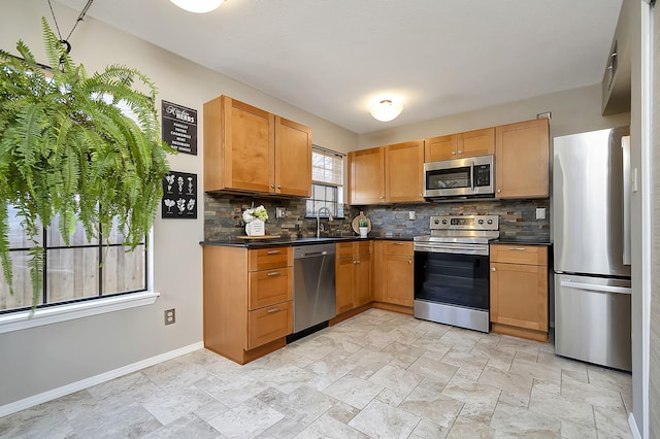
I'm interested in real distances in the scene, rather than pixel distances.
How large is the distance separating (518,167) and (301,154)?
233 cm

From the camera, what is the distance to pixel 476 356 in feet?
8.66

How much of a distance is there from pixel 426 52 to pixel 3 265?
9.37ft

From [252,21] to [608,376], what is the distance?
3679 millimetres

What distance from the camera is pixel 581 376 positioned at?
2277 millimetres

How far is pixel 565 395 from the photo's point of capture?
2.02 m

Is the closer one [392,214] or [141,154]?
[141,154]

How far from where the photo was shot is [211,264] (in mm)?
2752

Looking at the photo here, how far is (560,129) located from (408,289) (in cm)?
242

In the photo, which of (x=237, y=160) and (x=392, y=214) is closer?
(x=237, y=160)

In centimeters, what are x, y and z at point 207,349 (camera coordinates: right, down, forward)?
(-110, 117, 277)

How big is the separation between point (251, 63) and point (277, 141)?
0.73m

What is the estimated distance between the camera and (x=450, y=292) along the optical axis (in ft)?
11.3

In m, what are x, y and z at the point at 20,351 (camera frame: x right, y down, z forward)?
(-1.87, 0.80, 1.86)

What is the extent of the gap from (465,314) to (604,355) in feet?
3.76

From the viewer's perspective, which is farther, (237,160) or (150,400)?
(237,160)

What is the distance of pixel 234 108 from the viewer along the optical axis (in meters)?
2.71

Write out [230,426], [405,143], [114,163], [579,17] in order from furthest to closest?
1. [405,143]
2. [579,17]
3. [230,426]
4. [114,163]

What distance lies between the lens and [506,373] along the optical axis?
232 centimetres

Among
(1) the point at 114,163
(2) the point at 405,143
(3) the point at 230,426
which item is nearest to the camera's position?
(1) the point at 114,163

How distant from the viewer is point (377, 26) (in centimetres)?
225

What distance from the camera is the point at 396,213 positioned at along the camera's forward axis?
4539 mm

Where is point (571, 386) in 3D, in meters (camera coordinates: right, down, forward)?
(1.67, 1.16, 2.13)
